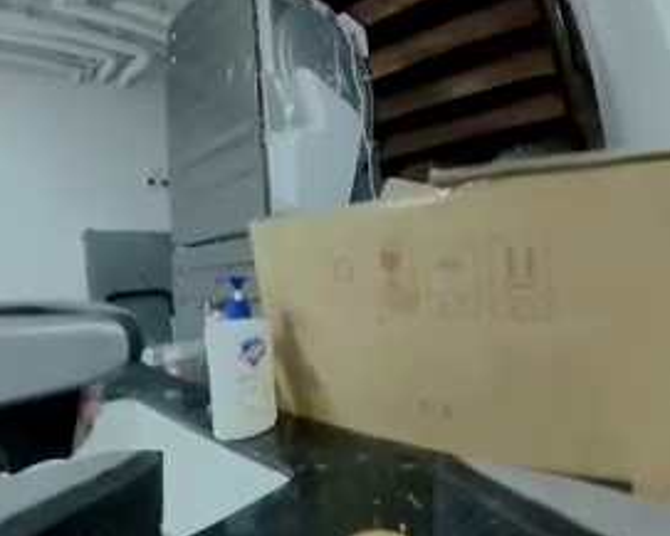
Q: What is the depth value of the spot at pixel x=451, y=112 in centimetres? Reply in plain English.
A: 212.9 centimeters.
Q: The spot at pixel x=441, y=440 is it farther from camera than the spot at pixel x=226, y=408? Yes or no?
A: no
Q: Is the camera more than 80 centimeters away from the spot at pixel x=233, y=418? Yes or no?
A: no
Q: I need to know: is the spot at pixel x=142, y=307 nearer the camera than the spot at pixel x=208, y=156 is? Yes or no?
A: no
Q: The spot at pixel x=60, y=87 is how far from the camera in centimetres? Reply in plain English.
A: Roughly 196.9 centimeters.
